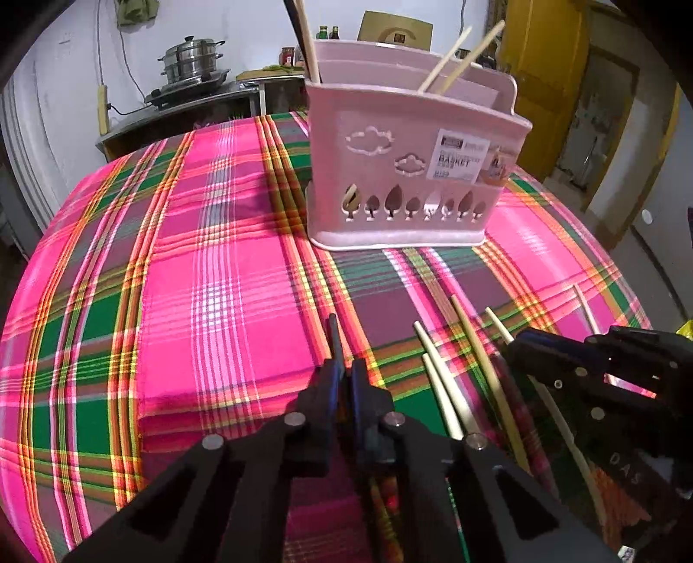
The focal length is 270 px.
Please determine whether pixel (204, 205) is closer to the camera than pixel (510, 196). Reply YES or NO.
Answer: YES
Please determine whether pixel (382, 333) is closer to the camera than pixel (405, 262). Reply YES or NO.
Answer: YES
Please determine whether pixel (438, 450) is closer to the camera than pixel (504, 387). Reply YES or NO.
Answer: YES
What distance separates pixel (568, 246) from the camera? Answer in a sentence.
Answer: Along the camera's viewing axis, pixel (568, 246) is 0.214 meters out.
How far does pixel (438, 450) sit from pixel (510, 196)? Answer in a sentence.
Answer: The 3D distance between pixel (510, 196) and pixel (438, 450) comes to 0.307 meters.
Measure pixel (504, 387) to pixel (382, 333), straight line. Answer in a sentence.
Answer: Pixel (504, 387) and pixel (382, 333) are 0.079 meters apart.
